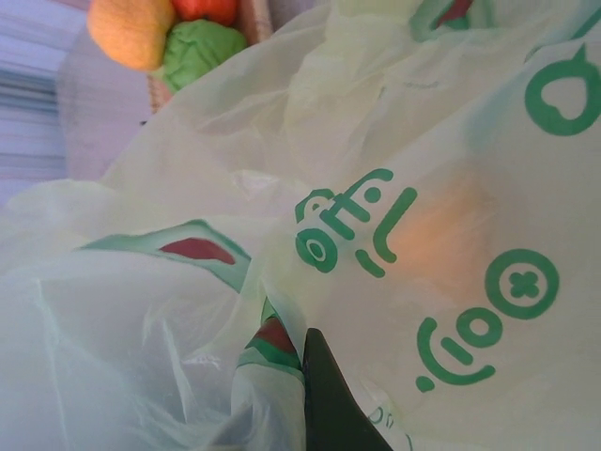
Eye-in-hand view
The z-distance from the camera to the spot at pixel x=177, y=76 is 289 millimetres.
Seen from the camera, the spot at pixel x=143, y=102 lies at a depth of 489 millimetres.
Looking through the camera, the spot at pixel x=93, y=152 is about 625 millimetres away.
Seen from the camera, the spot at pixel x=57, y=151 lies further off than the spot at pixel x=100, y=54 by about 187 millimetres.
